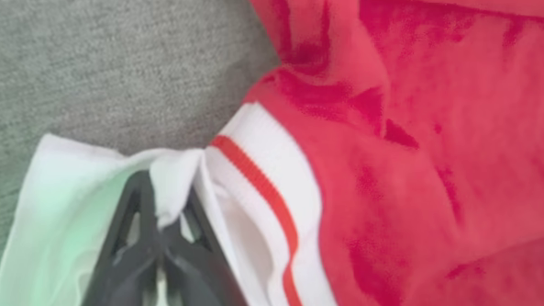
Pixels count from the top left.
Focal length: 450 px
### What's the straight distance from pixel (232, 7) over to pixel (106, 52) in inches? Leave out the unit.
1.5

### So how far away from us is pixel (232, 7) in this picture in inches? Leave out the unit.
5.0

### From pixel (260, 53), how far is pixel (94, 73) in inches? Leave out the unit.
1.9

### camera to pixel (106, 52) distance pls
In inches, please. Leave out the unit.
4.5

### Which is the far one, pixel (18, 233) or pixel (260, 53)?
pixel (260, 53)

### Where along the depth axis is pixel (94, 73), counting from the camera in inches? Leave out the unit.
4.4

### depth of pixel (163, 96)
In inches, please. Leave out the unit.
4.8

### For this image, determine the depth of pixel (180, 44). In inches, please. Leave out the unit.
4.8

